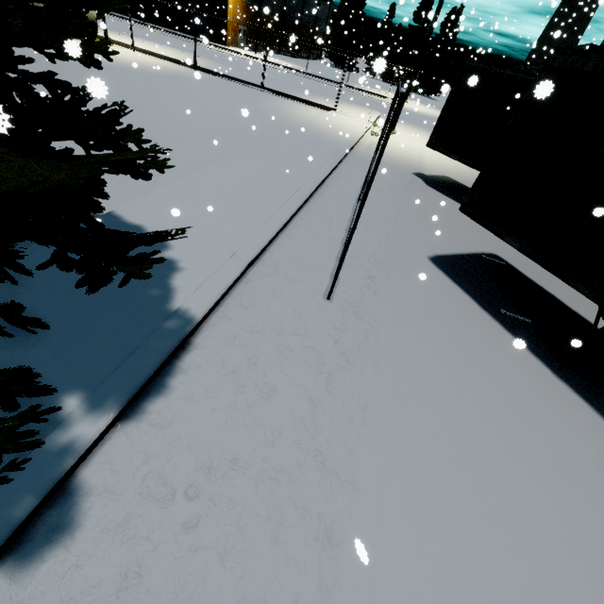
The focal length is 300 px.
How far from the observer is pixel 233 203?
22.8 feet

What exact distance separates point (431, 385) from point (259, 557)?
3171 mm

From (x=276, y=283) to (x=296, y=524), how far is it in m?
3.51

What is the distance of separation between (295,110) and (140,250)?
16.8 meters

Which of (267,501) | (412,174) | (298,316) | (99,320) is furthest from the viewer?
(412,174)

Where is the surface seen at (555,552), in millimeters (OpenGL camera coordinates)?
(2679, -2649, -3193)

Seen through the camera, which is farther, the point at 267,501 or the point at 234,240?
the point at 234,240

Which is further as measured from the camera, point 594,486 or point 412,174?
point 412,174

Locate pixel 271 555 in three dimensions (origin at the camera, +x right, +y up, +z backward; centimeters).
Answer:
(-26, -216, -257)

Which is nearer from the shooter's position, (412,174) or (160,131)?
(160,131)

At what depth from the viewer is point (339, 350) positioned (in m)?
4.49

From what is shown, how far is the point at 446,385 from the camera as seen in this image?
15.0 ft

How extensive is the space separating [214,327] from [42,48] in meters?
3.72

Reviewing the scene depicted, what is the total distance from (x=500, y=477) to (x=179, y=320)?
14.7 ft

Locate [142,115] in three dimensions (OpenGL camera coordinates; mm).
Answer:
(-5726, 6712, -10875)

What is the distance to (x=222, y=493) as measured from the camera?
2.83m

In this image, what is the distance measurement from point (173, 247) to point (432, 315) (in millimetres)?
4947

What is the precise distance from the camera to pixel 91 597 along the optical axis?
218 cm

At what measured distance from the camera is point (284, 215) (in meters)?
6.98

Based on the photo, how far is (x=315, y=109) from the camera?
771 inches

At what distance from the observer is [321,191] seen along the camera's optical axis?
9.14 m

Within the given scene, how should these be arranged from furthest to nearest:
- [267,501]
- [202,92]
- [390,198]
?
[202,92] → [390,198] → [267,501]

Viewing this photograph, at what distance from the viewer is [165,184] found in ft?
23.8
